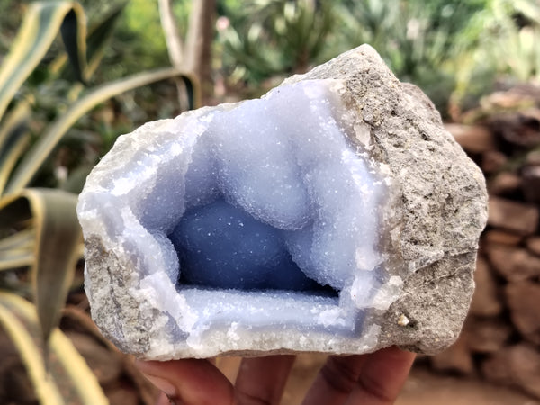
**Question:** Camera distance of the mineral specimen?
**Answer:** 225 mm

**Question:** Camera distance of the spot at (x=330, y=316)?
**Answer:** 217 mm

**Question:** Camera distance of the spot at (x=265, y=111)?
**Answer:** 219 mm

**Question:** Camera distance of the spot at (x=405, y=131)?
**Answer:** 224 mm

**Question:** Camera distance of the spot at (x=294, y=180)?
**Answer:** 221 mm

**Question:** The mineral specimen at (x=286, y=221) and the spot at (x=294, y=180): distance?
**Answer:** 12 mm

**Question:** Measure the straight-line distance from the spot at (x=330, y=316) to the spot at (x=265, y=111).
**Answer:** 59 mm

